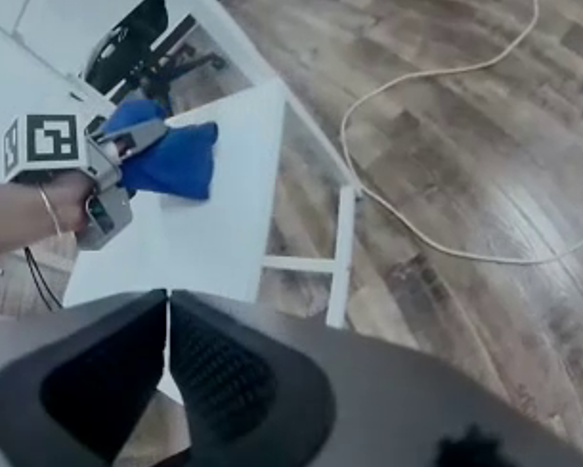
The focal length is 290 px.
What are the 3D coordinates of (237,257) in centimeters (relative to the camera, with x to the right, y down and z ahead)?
(-5.3, 2.5, 30.2)

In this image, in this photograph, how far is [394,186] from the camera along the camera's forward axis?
2.293 ft

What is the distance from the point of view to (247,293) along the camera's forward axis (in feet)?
0.940

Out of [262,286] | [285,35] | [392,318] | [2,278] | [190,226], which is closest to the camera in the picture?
[190,226]

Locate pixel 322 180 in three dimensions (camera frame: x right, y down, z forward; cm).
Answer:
(8.4, -13.6, 79.5)

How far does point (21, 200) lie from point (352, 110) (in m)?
0.811

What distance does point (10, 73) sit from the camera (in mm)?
1095

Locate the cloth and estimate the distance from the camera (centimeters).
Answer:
(174,157), 32.7 centimeters

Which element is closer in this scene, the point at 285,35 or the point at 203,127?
the point at 203,127

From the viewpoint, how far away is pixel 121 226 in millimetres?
278

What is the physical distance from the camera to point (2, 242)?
18.8cm

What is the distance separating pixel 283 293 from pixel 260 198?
1.546 feet

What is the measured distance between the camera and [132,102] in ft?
1.030

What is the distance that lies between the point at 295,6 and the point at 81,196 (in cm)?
128.0

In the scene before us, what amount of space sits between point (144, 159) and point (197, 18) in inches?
7.28

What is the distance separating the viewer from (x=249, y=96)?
368 millimetres

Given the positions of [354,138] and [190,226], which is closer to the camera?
[190,226]

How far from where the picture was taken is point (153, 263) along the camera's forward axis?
0.357m

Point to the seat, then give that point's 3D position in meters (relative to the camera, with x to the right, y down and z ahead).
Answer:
(234,209), at (-0.062, -0.025, 0.324)
